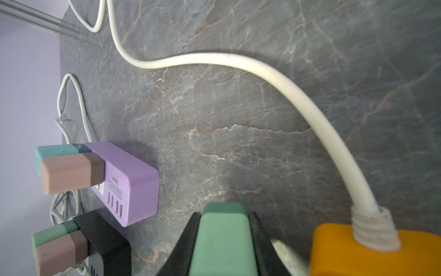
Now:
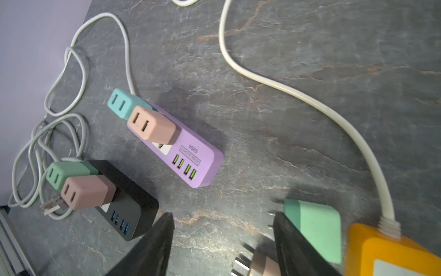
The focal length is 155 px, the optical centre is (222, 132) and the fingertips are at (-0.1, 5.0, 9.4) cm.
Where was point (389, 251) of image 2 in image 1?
out of view
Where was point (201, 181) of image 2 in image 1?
[127, 217]
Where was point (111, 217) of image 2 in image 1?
[92, 272]
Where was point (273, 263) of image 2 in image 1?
out of view
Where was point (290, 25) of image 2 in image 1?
out of view
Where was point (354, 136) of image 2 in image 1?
[272, 79]
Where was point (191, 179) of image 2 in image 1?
[121, 217]
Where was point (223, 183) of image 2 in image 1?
[166, 206]
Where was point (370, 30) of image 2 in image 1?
out of view
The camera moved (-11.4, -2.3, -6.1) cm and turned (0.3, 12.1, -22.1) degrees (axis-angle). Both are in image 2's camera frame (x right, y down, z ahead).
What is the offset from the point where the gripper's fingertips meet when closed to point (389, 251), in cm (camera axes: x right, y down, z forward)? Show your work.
Same point in image 1: out of view, so can't triangulate
Estimated depth ≈ 11.6 cm
Right of the camera ≈ 12.5 cm
Down from the camera ≈ 8.3 cm
Offset = (right, down, depth) - fingertips = (12.5, 8.3, 11.6) - (-0.1, 5.0, 9.4) = (12.6, 3.3, 2.2) cm
If I closed now, would that point be between the fingertips? no
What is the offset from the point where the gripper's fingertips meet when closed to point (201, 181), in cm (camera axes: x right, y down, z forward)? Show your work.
Same point in image 1: (127, 217)
Lens distortion: small
Without the rotation = (127, 217) rotated by (-0.3, -12.1, 22.1) degrees = (42, 178)
Parallax in x = 42 - 201 = -159 px
Pixels from centre = 42 - 222 = -180 px
Depth = (focal length * move right - pixels from centre * move ahead) / parallax = (155 * (-11.4) - (-180) * (-6.1)) / (-159) = (-1767 - 1098) / (-159) = -2865 / (-159) = 18.0 cm
Right of the camera ≈ -2.4 cm
Down from the camera ≈ 5.3 cm
Offset = (right, down, depth) - fingertips = (-2.4, 5.3, 18.0) - (-0.1, 5.0, 9.4) = (-2.3, 0.3, 8.6) cm
If I closed now, would that point be between the fingertips? no
